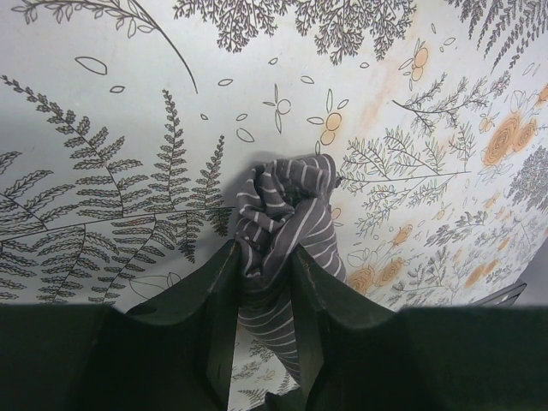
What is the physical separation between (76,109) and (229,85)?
0.05 m

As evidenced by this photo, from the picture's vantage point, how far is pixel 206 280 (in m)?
0.10

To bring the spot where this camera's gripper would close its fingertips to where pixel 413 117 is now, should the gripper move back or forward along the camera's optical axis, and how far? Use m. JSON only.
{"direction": "forward", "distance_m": 0.044}

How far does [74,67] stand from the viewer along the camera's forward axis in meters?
0.10

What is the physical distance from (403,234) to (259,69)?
0.19 m

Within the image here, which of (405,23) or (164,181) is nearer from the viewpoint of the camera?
(164,181)

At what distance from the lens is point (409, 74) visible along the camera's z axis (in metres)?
0.17

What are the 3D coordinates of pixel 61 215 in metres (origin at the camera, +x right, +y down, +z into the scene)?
(-0.070, 0.002, 0.114)

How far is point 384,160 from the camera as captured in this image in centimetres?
19.8

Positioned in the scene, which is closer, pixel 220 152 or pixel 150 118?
pixel 150 118

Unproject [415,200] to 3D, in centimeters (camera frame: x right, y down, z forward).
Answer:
(10.8, -0.6, 24.3)

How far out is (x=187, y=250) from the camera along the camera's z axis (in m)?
0.15

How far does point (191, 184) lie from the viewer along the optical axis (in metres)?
0.14

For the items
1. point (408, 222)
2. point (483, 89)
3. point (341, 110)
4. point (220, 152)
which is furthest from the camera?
point (408, 222)

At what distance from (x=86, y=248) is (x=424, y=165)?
20.6cm

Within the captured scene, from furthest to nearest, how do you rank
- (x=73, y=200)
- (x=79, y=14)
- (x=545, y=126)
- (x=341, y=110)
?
(x=545, y=126) → (x=341, y=110) → (x=73, y=200) → (x=79, y=14)

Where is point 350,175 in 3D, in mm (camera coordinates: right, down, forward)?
(47, -18, 188)

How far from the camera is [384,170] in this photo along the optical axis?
20.3 centimetres

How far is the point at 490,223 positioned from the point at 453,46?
248 mm

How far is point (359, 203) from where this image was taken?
0.21m

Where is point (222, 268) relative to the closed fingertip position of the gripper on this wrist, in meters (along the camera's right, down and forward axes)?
(-0.013, 0.001, -0.041)

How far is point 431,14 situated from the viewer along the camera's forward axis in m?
0.16

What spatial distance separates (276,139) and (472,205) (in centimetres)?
24.3

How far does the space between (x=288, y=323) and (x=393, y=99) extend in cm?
12.6

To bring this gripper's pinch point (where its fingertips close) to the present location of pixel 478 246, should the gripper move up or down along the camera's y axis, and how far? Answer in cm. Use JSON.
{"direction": "down", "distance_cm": 2.4}

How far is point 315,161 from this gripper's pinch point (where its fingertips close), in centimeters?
4.6
